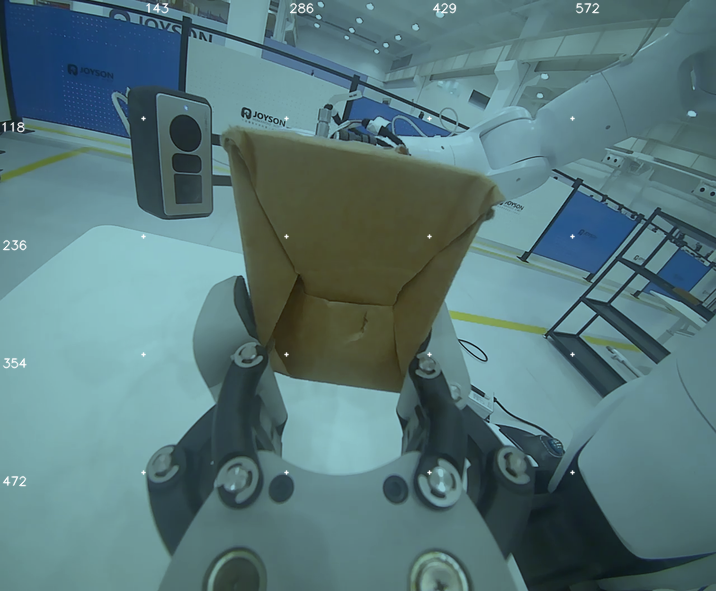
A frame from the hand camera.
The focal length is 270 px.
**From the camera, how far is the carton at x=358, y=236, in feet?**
0.3

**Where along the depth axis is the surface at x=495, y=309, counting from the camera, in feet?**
7.1

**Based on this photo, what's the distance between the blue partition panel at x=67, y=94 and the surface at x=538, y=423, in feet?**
14.0

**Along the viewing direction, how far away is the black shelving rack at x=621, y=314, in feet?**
5.7

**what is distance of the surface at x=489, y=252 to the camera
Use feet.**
11.0

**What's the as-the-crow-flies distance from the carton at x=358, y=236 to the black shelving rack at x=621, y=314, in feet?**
8.4

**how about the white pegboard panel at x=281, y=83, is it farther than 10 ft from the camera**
No

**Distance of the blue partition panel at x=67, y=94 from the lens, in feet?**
6.8

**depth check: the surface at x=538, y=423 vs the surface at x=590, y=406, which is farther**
surface at x=590, y=406

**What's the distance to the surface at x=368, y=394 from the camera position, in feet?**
1.2

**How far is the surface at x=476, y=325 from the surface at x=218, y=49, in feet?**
9.9

